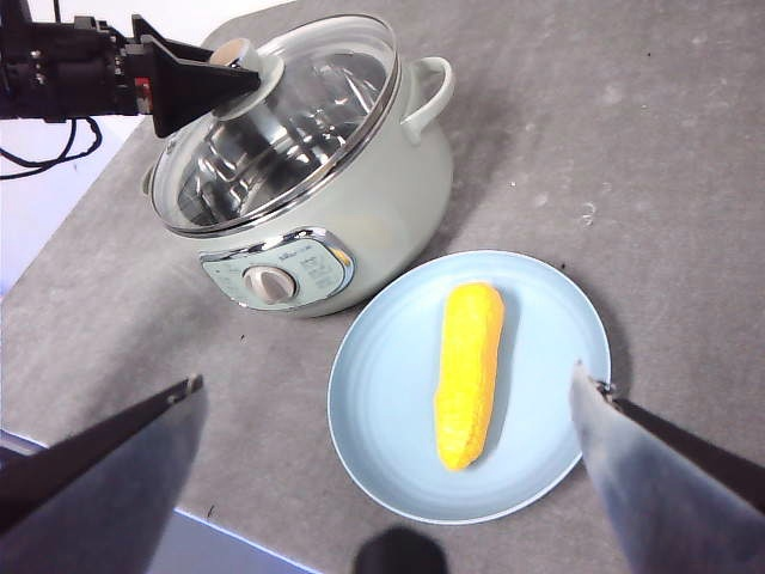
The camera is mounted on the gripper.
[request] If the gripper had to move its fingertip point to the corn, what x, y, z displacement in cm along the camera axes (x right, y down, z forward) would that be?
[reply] (5.6, -0.6, 23.4)
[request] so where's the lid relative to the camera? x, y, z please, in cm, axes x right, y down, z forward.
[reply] (-13.7, -12.6, 52.5)
